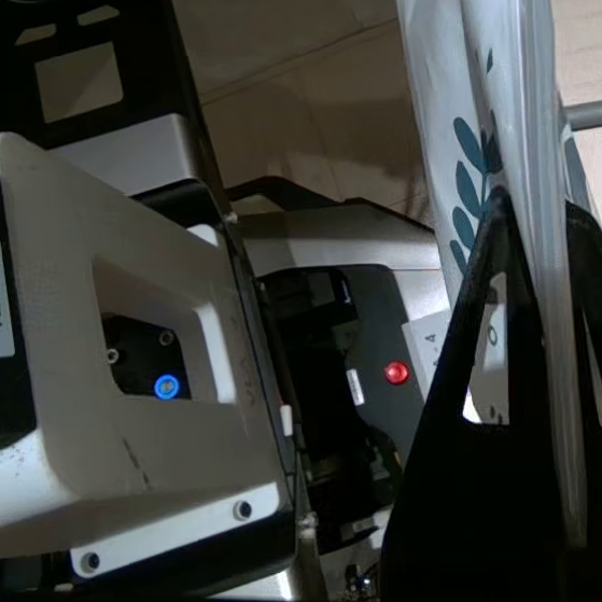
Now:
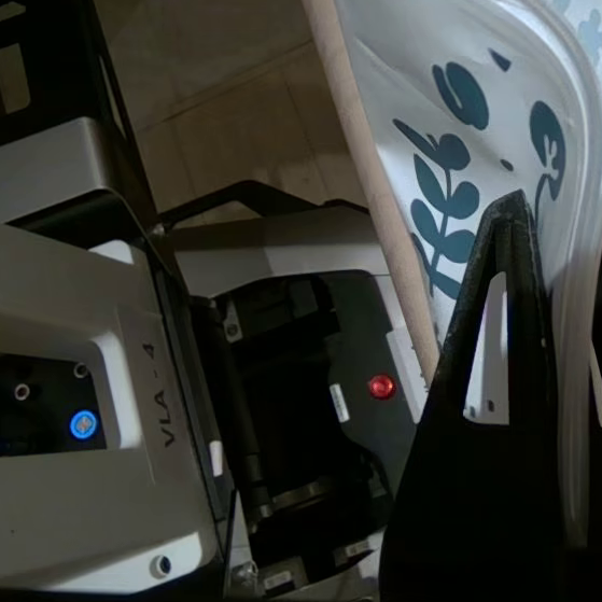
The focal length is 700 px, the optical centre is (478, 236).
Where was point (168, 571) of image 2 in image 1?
[248, 515]
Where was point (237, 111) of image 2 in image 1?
[252, 108]
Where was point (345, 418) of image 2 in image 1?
[360, 401]
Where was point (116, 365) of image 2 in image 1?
[213, 332]
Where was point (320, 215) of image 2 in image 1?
[341, 212]
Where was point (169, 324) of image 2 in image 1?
[245, 301]
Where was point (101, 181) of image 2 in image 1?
[189, 171]
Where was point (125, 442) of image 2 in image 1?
[222, 397]
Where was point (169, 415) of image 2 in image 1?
[250, 379]
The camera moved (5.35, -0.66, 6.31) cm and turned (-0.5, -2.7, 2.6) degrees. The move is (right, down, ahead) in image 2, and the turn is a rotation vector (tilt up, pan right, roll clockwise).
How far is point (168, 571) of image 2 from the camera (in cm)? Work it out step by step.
Same point in image 1: (248, 515)
Lens distortion: small
With the camera's turn undone = (248, 515) rotated by (0.5, 2.7, -2.6) degrees = (297, 513)
Parallax in x = 297 − 168 = 129 px
Pixels from centre = 297 − 478 = -181 px
Depth = (focal length × move right − pixels from centre × move ahead) / parallax = (700 × 5.35 − (-181) × 6.31) / 129 = (3745 − (-1142.11)) / 129 = 4887.11 / 129 = 37.9 cm
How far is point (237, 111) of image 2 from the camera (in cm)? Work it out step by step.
Same point in image 1: (252, 108)
Lens distortion: small
With the camera's turn undone = (252, 108) rotated by (0.5, 2.7, -2.6) degrees = (282, 113)
Parallax in x = 282 − 237 = 45 px
Pixels from centre = 282 − 478 = -196 px
Depth = (focal length × move right − pixels from centre × move ahead) / parallax = (700 × 5.35 − (-196) × 6.31) / 45 = (3745 − (-1236.76)) / 45 = 4981.76 / 45 = 110.7 cm
